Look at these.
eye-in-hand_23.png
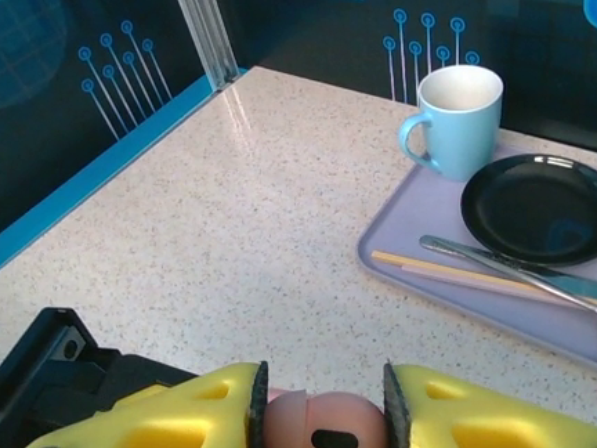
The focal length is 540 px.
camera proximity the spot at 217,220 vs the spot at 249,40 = the spot at 217,220
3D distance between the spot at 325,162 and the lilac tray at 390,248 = 0.16 m
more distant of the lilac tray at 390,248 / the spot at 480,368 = the lilac tray at 390,248
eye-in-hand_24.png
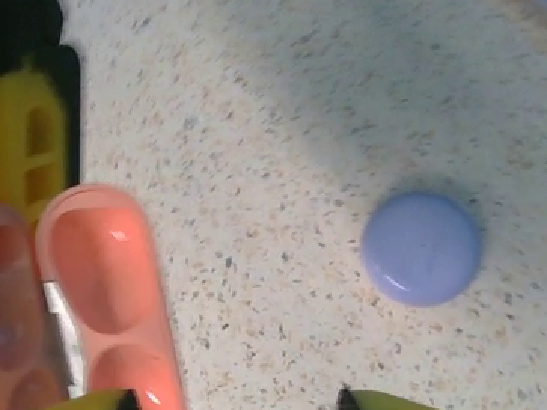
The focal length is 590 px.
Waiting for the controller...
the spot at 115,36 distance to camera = 0.31 m
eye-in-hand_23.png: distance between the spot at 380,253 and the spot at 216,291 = 0.17 m
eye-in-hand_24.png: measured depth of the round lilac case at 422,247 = 0.25 m
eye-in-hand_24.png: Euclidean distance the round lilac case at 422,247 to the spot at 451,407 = 0.07 m
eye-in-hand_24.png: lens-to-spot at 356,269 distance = 0.27 m
